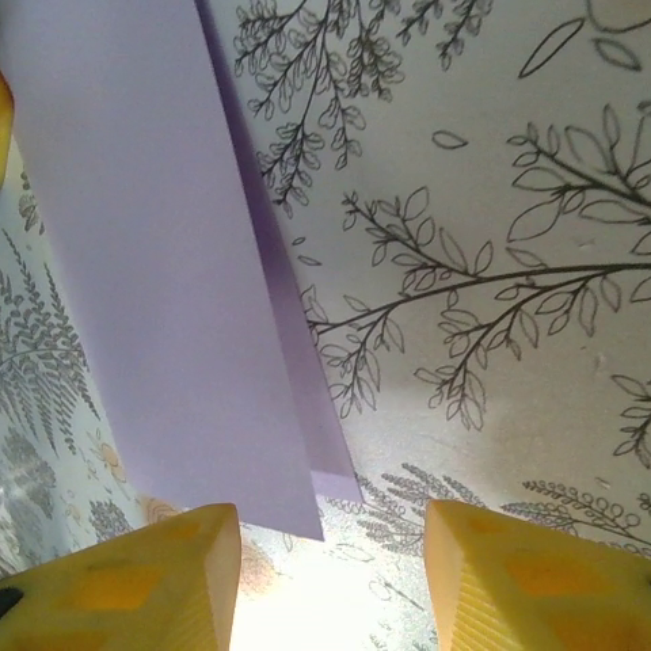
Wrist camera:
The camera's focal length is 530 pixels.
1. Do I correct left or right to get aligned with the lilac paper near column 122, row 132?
It's left for the lilac paper near column 122, row 132.
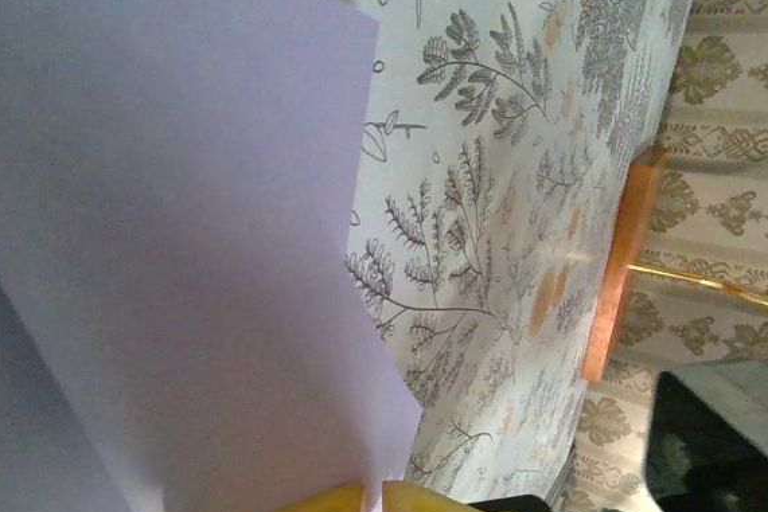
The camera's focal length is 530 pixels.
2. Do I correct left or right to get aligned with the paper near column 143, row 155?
It's left for the paper near column 143, row 155.
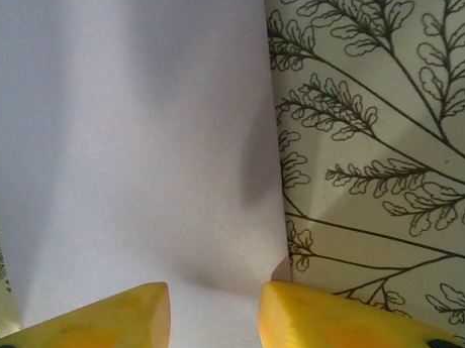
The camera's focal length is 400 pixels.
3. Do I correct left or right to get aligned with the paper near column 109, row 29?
It's left for the paper near column 109, row 29.
